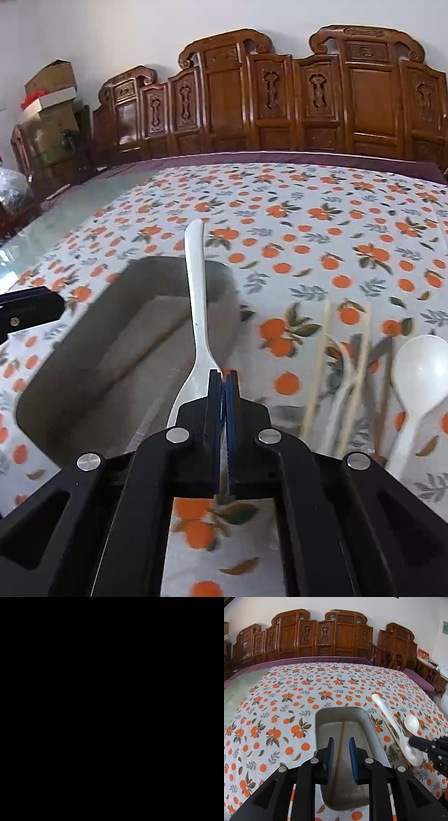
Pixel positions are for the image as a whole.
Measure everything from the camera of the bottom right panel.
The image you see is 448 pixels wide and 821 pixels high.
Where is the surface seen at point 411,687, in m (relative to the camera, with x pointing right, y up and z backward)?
(0.442, 0.132, -0.506)

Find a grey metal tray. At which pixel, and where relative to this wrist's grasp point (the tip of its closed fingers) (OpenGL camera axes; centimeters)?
(370,721), offset (7.0, 1.3, -10.3)

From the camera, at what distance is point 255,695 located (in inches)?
14.14

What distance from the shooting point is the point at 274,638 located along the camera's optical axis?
96.4 cm

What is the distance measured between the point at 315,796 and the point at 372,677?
551mm

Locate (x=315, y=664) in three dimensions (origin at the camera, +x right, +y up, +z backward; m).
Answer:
(-0.130, 0.276, -0.612)

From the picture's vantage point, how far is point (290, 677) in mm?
467

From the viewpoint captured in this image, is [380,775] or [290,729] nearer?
[380,775]

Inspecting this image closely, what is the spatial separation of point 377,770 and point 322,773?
0.134ft

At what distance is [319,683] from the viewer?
0.43 meters

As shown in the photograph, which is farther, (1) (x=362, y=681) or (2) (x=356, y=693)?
(1) (x=362, y=681)

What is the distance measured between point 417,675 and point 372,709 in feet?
4.18

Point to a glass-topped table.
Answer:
(230, 700)

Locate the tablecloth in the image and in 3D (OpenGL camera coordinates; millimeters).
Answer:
[290, 709], at (-142, 0, -312)

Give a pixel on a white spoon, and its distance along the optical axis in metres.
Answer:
(387, 714), 0.169 metres

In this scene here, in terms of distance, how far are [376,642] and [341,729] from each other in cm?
141.8

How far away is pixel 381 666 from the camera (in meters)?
0.92

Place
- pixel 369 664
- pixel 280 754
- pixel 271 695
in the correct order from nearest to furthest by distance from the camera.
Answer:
pixel 280 754 → pixel 271 695 → pixel 369 664

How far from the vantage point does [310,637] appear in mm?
1042

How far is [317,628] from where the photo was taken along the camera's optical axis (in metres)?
0.99

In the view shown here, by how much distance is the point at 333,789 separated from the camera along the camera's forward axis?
15.8cm
